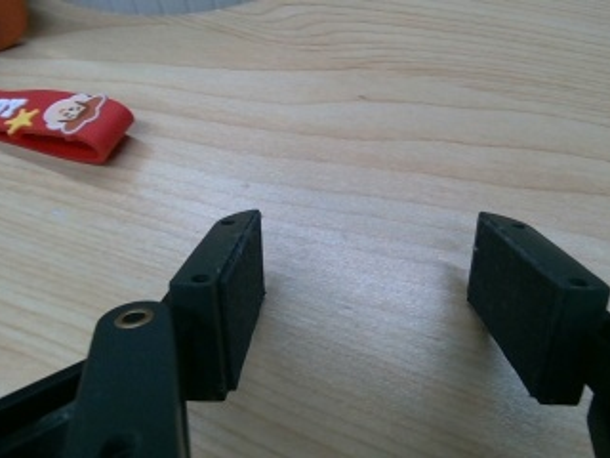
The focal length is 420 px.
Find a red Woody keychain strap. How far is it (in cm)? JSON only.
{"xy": [65, 124], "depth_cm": 11.6}
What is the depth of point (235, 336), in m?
0.07
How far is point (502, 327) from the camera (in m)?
0.08
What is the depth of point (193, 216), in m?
0.12
